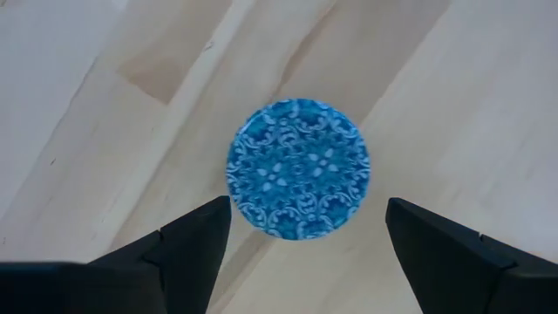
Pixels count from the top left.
Is point (316,194) or point (125,49) the nearer one?
point (316,194)
the camera and point (505,121) less than 20 centimeters apart? Yes or no?
yes
camera to point (419,48) distance pls
Roughly is fine.
approximately 15 centimeters
the depth at point (459,19)? Roughly is fine.
approximately 15 centimeters
camera to point (86,172) distance pls
Roughly is fine.
approximately 16 centimeters
What distance separates point (78,64) from the camera? Roughly is fine.
approximately 15 centimeters
Next, the distance between point (316,194) and point (86,172). Roughly is fine.
approximately 13 centimeters
